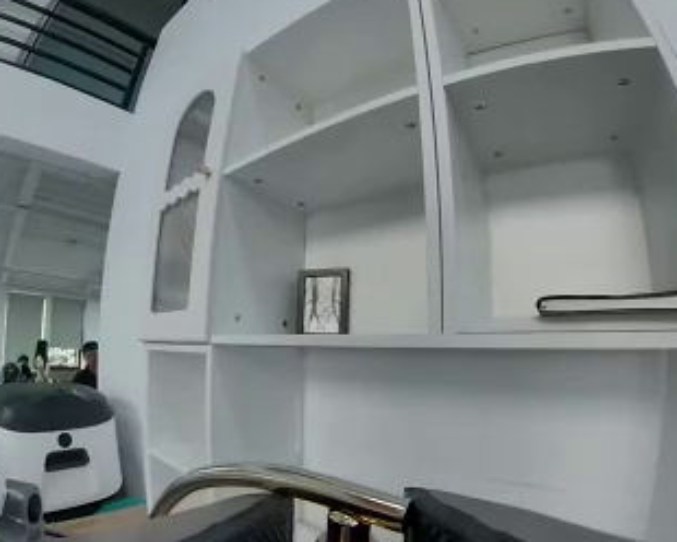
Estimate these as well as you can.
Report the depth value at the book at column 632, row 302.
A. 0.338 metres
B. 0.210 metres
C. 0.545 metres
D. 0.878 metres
B
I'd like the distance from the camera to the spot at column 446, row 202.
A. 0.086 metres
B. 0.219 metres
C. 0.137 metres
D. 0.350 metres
D
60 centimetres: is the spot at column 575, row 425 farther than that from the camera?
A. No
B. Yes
A
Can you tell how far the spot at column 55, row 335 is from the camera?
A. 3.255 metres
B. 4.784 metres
B
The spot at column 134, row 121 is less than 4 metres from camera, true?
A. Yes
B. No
A
